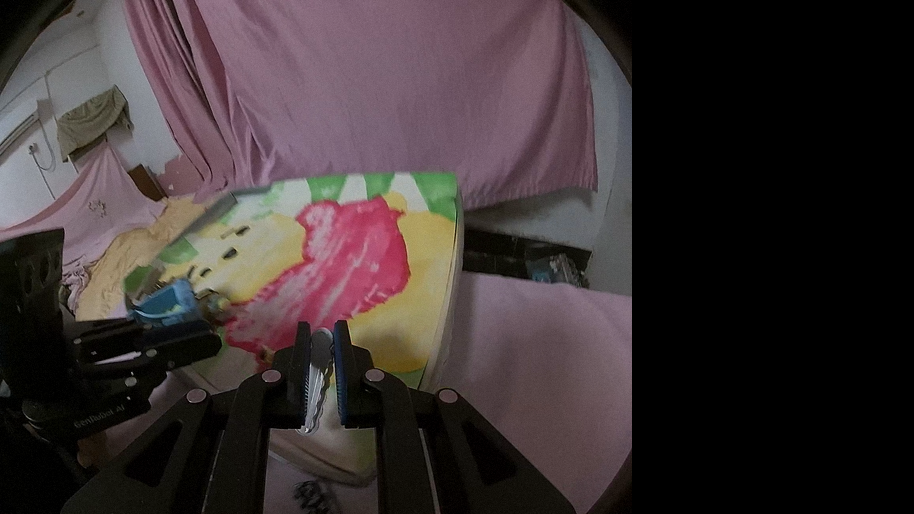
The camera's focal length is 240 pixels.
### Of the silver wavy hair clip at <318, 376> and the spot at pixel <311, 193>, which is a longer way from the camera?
The spot at pixel <311, 193>

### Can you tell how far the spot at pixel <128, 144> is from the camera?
1721 millimeters

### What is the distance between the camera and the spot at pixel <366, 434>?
106 millimeters

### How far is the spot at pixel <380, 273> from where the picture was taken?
192 millimeters

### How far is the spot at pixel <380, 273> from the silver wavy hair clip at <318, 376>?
106 millimeters

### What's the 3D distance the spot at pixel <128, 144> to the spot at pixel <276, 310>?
2805 millimeters

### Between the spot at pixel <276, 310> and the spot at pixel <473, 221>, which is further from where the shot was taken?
The spot at pixel <473, 221>

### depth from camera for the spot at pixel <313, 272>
220 millimeters

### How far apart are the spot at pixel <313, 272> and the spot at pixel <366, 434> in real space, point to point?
145 millimeters

